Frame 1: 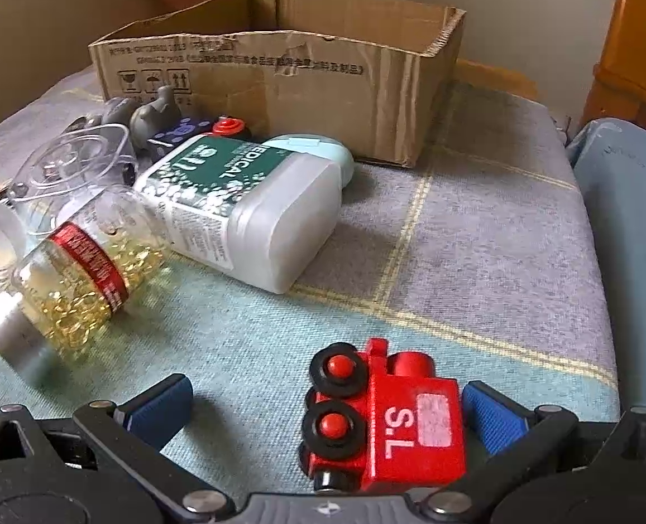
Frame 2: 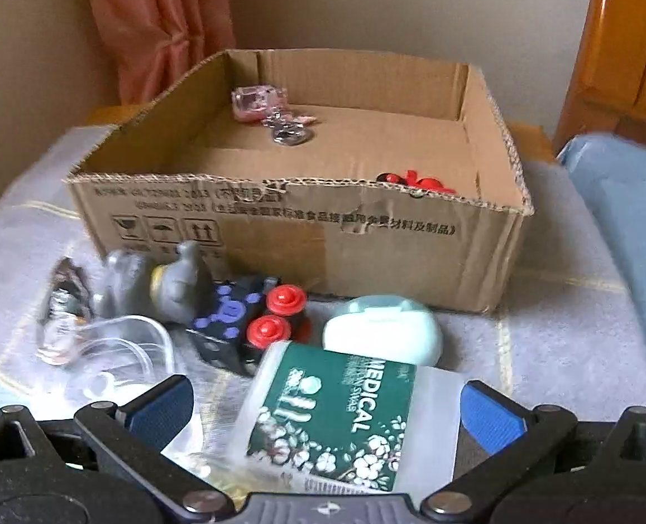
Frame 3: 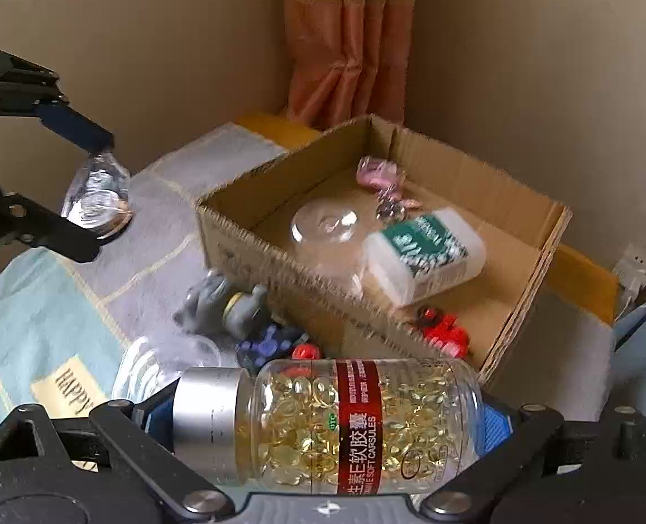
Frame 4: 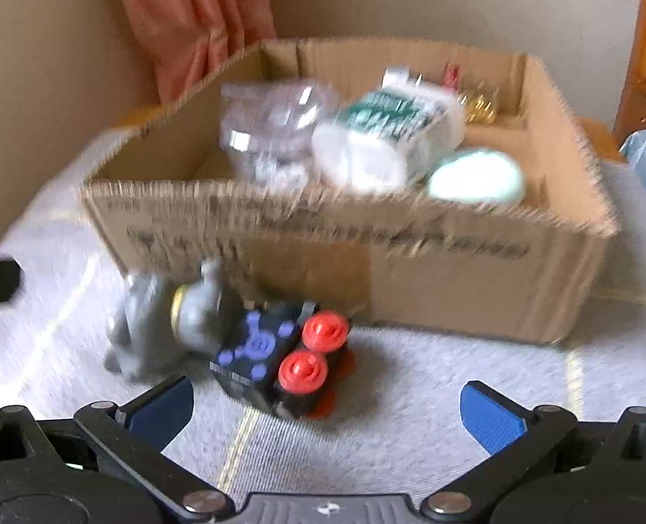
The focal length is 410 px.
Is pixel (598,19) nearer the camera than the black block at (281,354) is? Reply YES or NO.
NO

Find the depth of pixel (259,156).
Roughly 27.2cm.

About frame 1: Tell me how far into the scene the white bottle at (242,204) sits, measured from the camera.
The white bottle at (242,204) sits about 16.1cm away.

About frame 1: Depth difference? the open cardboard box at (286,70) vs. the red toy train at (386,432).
About 11.7cm.

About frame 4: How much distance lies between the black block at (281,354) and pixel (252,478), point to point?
It's about 5.5cm.

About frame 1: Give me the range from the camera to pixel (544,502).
I'd estimate 4.8cm.

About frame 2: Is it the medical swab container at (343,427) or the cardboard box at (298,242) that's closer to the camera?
the medical swab container

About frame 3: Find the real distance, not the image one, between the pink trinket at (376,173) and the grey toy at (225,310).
Roughly 22.6cm in a straight line.

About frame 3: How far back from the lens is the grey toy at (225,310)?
It's roughly 30.8cm from the lens.

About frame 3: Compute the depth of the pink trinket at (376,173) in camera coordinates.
Roughly 43.7cm from the viewpoint.

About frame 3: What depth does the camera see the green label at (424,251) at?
I'd estimate 32.0cm.

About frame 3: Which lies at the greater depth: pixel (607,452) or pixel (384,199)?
Farther: pixel (384,199)

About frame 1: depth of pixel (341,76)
That's 22.1cm.

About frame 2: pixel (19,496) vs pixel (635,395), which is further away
It would be pixel (635,395).

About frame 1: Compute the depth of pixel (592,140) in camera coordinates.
Roughly 59.8cm from the viewpoint.

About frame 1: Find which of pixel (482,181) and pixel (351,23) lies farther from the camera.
Pixel (351,23), by depth.

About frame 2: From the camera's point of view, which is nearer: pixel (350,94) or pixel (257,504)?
Pixel (257,504) is closer.

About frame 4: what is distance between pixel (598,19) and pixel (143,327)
91.5cm

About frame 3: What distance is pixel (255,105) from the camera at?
84.0cm from the camera.

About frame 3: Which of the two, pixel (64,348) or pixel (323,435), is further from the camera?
It's pixel (64,348).

